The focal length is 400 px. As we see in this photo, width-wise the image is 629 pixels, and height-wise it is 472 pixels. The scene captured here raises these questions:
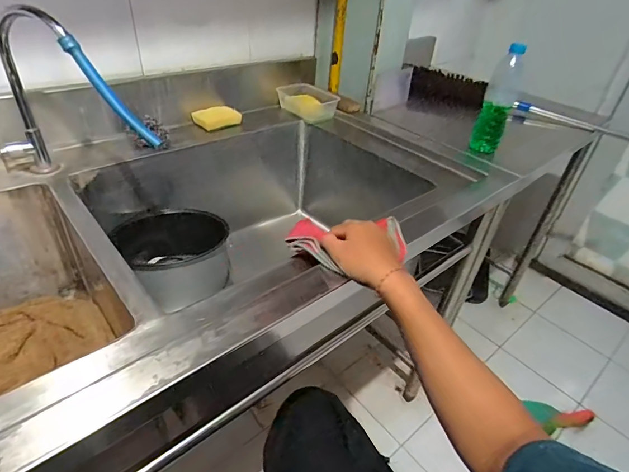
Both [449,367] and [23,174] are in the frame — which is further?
[23,174]

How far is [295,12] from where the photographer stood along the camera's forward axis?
111.1cm

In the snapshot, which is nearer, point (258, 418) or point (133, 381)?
point (133, 381)

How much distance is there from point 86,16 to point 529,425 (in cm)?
104.2

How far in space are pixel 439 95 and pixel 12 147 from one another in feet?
3.81

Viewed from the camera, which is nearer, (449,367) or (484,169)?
(449,367)

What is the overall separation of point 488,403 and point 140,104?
89.3 cm

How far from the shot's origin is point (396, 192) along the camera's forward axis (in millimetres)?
1064

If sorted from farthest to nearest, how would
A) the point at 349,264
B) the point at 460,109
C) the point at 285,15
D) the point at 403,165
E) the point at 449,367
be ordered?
1. the point at 460,109
2. the point at 285,15
3. the point at 403,165
4. the point at 349,264
5. the point at 449,367

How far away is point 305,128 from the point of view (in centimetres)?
109.7

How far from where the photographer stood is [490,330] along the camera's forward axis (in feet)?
5.68

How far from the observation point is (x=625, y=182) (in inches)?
60.25

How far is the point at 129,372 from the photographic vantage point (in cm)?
42.3

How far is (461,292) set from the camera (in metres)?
1.12

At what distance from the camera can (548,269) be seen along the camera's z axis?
79.69 inches

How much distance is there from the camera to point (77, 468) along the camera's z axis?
0.56 m

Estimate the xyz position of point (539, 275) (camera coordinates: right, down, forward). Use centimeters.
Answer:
(119.5, 21.2, 210.4)

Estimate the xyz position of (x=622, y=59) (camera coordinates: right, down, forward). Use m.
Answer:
(0.984, -0.565, 1.264)

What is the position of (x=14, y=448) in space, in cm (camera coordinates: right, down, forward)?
(-26.2, 18.6, 34.7)

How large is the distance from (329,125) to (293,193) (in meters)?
0.24

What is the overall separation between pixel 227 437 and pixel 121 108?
101.7 cm

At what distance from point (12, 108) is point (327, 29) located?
812 millimetres

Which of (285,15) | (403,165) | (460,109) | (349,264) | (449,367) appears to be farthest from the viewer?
(460,109)
